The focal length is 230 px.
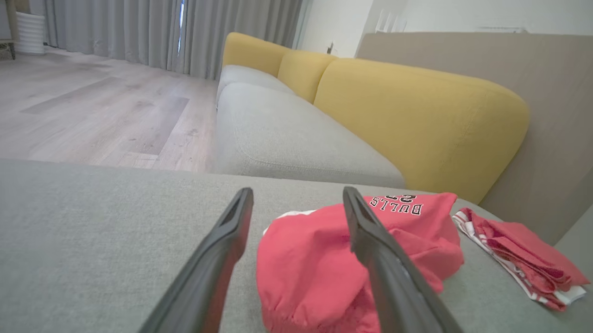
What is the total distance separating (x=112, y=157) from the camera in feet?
3.084

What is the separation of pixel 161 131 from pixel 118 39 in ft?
7.870

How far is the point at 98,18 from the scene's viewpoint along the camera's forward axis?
8.127 feet

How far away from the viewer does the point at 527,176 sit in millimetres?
706

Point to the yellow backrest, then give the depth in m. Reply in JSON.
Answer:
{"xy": [416, 115], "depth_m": 0.775}

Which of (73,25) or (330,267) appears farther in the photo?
(73,25)

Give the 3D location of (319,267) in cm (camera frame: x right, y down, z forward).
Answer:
(1.8, 7.2, 18.0)

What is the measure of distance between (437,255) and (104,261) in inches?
11.47

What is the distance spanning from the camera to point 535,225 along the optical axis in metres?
0.680

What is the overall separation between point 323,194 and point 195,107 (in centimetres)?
181.9

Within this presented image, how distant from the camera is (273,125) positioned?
70.5 centimetres

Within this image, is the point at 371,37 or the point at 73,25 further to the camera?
the point at 73,25

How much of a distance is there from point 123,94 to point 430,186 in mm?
2080

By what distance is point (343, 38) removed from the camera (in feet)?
6.189

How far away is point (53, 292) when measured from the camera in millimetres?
146

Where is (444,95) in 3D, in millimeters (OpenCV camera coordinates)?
(460, -256, 699)

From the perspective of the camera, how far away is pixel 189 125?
1.476m

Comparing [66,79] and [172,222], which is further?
[66,79]
